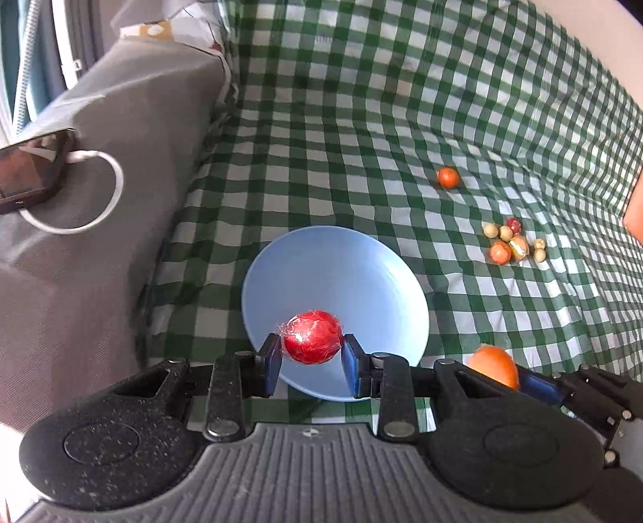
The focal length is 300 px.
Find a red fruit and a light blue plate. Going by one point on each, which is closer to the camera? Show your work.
Red fruit: at (311, 336), depth ≈ 13.6 cm
Light blue plate: at (338, 271), depth ≈ 33.1 cm
Compare the depths: 13.6 < 33.1
Closer: red fruit
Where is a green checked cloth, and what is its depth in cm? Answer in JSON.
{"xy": [360, 97], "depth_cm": 51.9}
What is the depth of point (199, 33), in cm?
35.6
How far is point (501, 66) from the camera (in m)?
0.442
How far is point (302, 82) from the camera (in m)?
0.491
